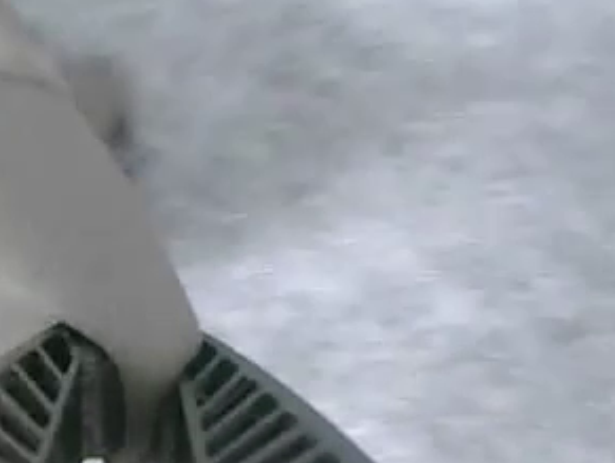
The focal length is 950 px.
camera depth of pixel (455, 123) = 29.7 cm
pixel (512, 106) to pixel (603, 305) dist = 6.5 cm
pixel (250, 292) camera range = 28.9 cm
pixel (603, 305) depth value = 30.0 cm
